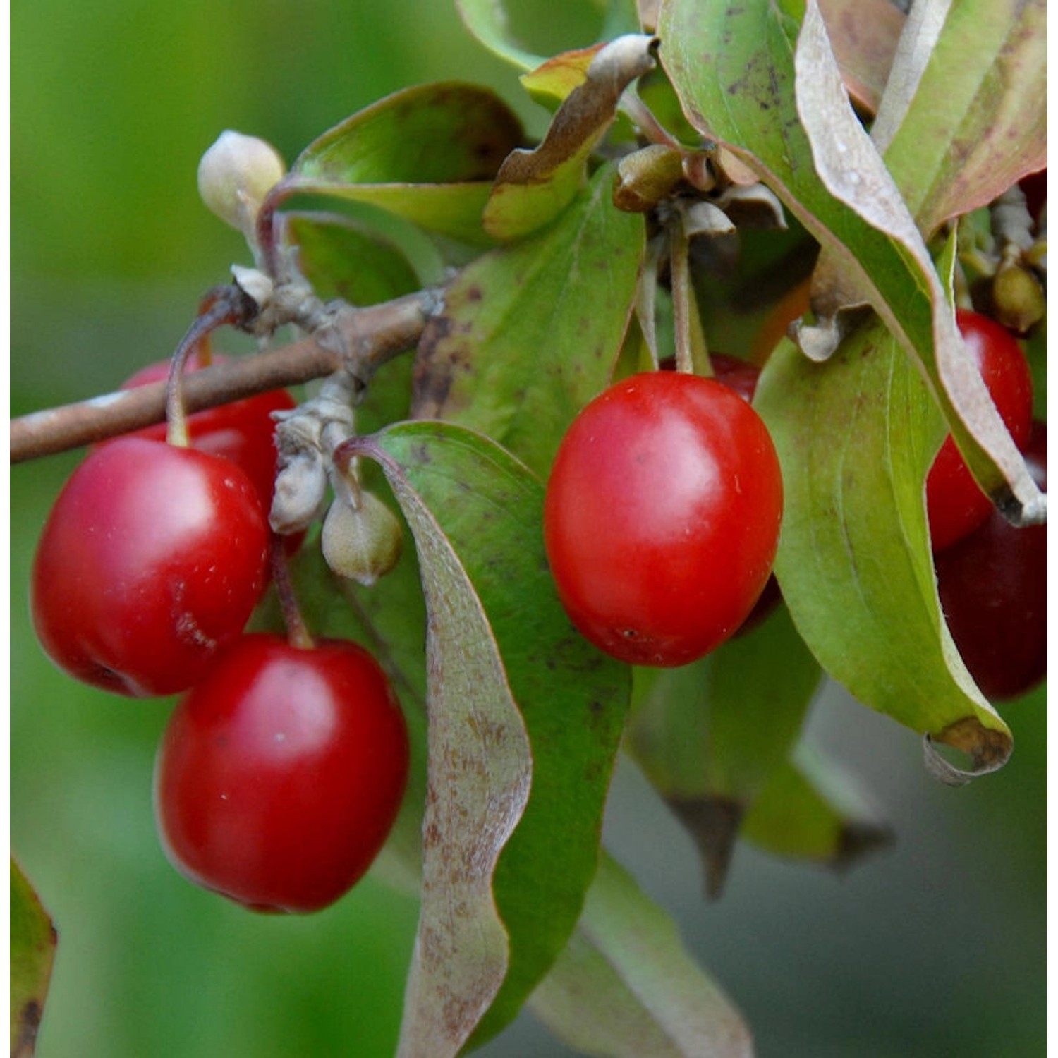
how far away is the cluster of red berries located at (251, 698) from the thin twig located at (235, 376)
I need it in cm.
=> 1.8 centimetres.
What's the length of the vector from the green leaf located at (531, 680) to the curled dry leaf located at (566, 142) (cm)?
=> 2.9 centimetres.
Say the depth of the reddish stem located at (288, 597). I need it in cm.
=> 13.0 centimetres.
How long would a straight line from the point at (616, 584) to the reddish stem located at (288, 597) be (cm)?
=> 2.6 centimetres.
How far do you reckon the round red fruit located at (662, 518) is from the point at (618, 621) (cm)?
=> 0.6 centimetres.
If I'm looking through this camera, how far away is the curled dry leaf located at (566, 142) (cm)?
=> 11.8 centimetres.
